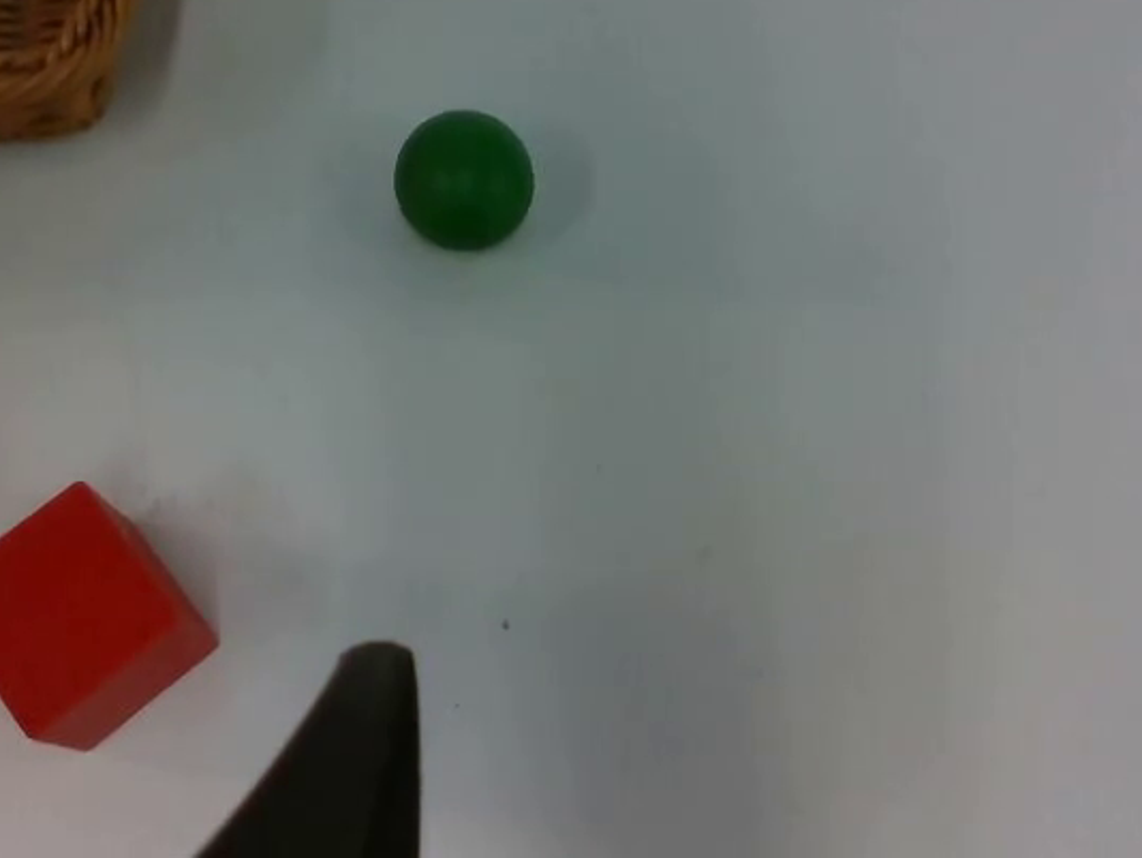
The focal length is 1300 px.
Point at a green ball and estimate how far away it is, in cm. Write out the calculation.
Pixel: (463, 176)
Opposite edges: (465, 110), (465, 251)
Apparent size = 251 - 110 = 141 px
True size ≈ 4.3 cm
Depth = focal length · true size / apparent size = 1300 · 4.3 / 141 = 39.6 cm
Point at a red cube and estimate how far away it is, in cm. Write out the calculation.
Pixel: (75, 615)
Opposite edges: (7, 531), (140, 709)
Apparent size = √((140 - 7)² + (709 - 531)²) = 222 px
True size ≈ 6.3 cm
Depth = focal length · true size / apparent size = 1300 · 6.3 / 222 = 36.9 cm
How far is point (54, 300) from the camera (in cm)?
42.2
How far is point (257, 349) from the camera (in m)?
0.41
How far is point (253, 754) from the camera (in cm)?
37.2
